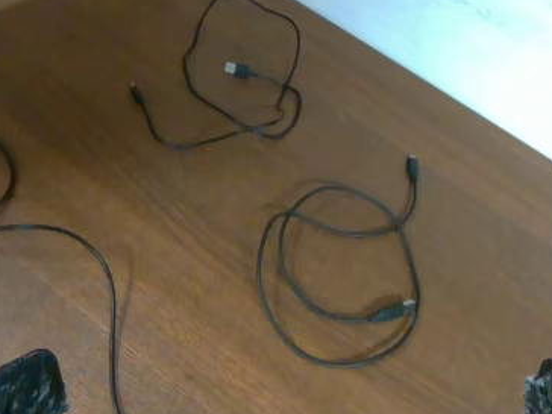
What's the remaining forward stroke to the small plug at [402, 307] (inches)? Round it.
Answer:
12 inches
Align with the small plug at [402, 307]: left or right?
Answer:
right
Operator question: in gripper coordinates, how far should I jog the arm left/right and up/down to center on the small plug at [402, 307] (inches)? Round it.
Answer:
4 inches right, 9 inches down
